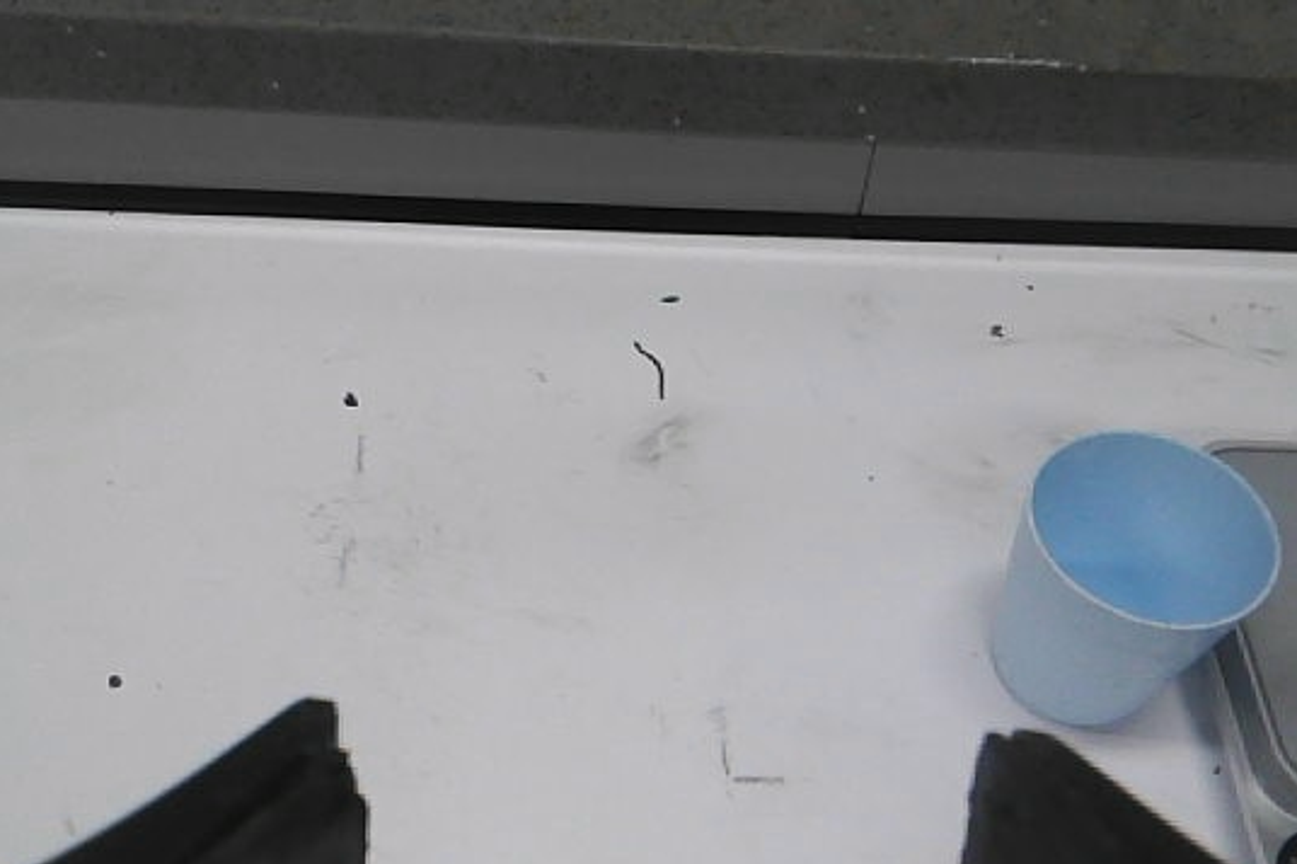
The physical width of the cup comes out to 10.0cm.
